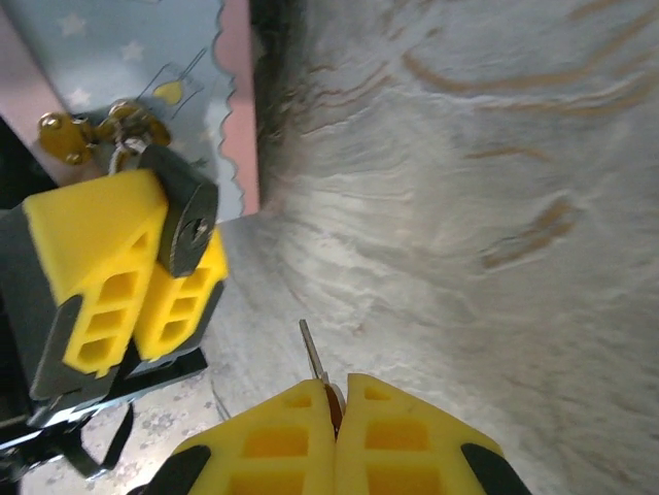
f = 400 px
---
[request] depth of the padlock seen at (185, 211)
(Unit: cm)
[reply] 11.3
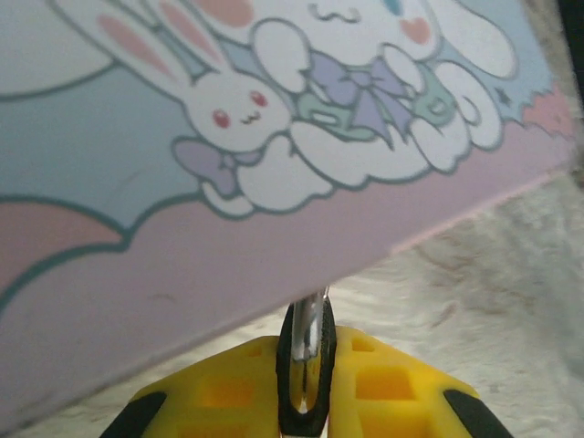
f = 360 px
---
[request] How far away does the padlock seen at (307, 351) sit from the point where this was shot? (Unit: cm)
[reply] 6.8
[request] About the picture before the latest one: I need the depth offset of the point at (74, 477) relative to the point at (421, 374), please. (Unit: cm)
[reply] 48.0
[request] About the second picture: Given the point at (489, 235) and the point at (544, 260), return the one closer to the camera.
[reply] point at (489, 235)
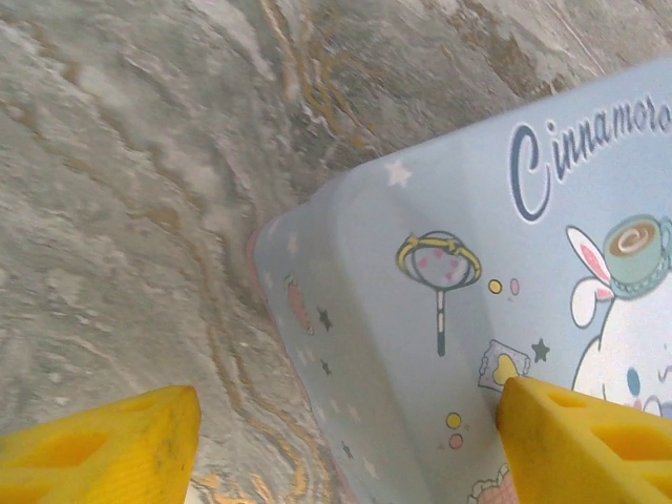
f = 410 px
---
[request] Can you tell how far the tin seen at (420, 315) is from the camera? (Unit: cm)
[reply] 8.3
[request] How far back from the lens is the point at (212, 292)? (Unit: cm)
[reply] 13.7
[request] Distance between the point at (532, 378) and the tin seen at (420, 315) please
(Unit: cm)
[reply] 3.6
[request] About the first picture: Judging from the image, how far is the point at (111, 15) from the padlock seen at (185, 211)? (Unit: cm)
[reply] 5.7
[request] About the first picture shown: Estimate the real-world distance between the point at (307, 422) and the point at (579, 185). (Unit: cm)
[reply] 6.0
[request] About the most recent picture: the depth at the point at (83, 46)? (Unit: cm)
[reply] 12.6
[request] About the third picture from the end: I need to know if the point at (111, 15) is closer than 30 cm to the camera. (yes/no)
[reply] Yes
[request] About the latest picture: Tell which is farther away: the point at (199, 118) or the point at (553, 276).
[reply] point at (199, 118)
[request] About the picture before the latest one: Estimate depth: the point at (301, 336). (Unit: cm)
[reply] 6.7
